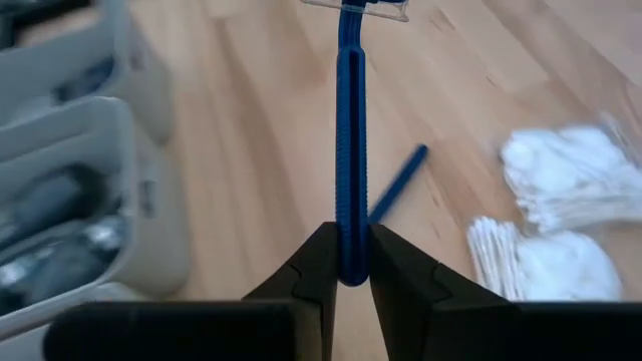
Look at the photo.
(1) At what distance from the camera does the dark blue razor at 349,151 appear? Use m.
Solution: Estimated at 0.107 meters.
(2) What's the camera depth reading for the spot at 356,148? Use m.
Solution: Roughly 0.107 meters.
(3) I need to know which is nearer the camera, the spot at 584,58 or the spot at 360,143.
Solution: The spot at 360,143 is in front.
